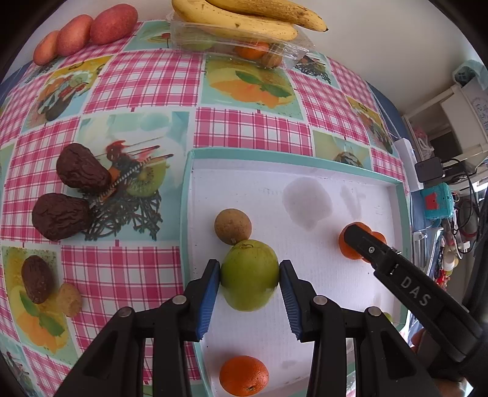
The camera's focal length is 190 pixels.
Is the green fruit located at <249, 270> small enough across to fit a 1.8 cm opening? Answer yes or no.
no
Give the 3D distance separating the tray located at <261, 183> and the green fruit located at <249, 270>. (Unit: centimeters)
8.0 cm
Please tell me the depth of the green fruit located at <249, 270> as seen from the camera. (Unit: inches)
4.1 in
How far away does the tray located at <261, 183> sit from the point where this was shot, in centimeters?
15.8 cm
